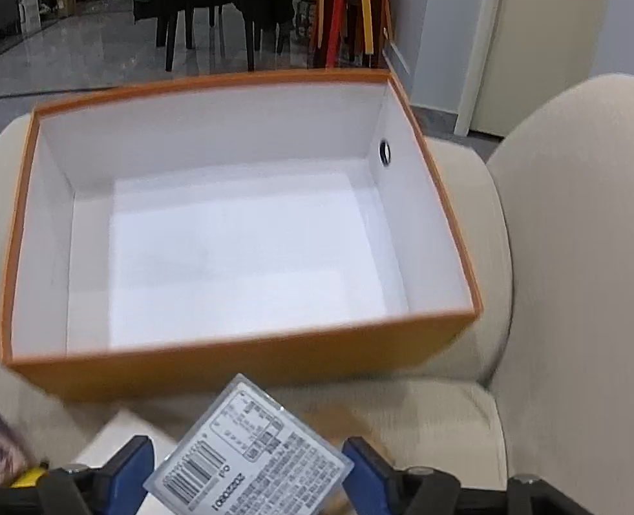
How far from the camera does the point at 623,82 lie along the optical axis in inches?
14.48

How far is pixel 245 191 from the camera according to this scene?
41.1cm

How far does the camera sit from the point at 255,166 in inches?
16.56

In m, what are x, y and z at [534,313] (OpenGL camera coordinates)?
(0.184, -0.041, -0.373)

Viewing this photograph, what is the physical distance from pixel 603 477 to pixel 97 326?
37.3 cm

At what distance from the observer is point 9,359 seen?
0.731 feet

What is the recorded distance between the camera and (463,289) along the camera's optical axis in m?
0.284

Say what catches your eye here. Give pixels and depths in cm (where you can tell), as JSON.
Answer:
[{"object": "clear labelled box", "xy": [248, 483]}, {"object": "open orange box", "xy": [245, 350], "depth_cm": 25.1}, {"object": "sofa", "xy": [613, 285], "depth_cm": 29.2}]

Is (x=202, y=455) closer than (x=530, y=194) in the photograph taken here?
Yes

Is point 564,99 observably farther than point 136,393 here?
Yes

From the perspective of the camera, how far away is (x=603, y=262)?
310 mm

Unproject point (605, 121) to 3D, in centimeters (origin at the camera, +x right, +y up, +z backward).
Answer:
(25.6, 12.8, -35.9)

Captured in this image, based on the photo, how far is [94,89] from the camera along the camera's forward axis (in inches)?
68.91

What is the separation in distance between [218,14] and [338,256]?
2.948 meters

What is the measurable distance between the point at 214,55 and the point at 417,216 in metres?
2.145

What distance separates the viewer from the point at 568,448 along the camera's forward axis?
277 millimetres

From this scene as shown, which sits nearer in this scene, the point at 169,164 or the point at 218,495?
the point at 218,495

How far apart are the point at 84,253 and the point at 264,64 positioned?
6.395 ft
